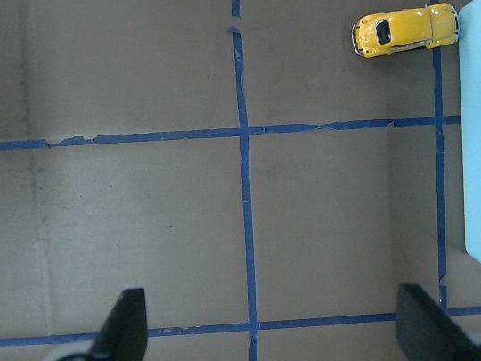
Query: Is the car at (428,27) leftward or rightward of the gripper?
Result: Right.
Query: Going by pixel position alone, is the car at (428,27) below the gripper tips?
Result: No.
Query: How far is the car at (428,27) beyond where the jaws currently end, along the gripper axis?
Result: 12.1 inches in the pointing direction.
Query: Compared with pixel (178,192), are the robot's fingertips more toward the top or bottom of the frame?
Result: The robot's fingertips are nearer the bottom of the frame than pixel (178,192).
